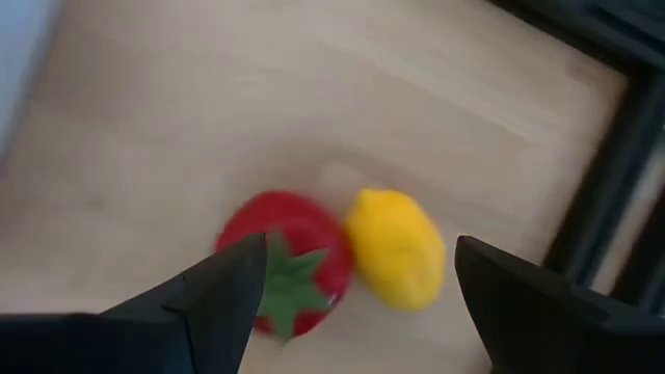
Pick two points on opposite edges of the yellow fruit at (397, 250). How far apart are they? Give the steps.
True span ~ 6.6 cm
Edge pixels: (356, 197), (435, 299)
Apparent span = sqrt((435 - 356)**2 + (299 - 197)**2) = 129 px
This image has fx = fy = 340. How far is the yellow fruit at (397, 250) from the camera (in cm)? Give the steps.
Depth = focal length * true span / apparent span = 340 * 6.6 / 129 = 17.4 cm
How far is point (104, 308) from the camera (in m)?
0.194
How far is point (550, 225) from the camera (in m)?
0.210
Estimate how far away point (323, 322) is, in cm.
20.6
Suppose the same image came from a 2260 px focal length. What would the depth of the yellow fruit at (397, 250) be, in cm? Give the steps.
Depth = focal length * true span / apparent span = 2260 * 6.6 / 129 = 115.6 cm
